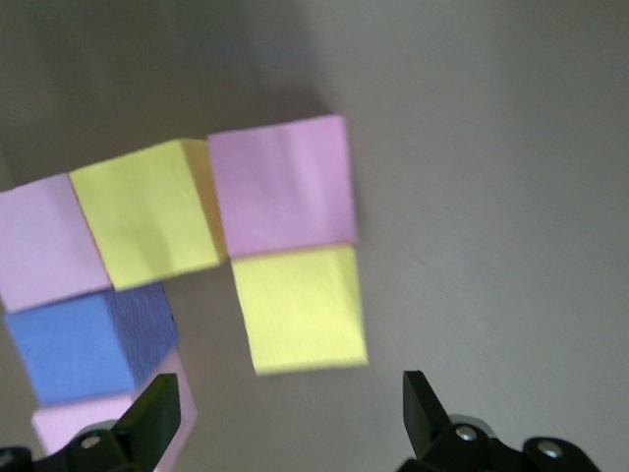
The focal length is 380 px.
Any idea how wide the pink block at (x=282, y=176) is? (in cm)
Around 6.2 centimeters, I'd say.
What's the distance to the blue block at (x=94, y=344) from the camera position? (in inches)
7.8 inches from the camera.
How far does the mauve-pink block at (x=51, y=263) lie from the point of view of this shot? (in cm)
Somewhere near 18.7 centimeters.
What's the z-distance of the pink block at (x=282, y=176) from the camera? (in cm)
Around 17.5 centimeters.
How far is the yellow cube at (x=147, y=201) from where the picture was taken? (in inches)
7.1 inches, roughly.
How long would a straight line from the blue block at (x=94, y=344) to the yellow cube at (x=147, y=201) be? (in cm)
Close to 8.4 centimeters.
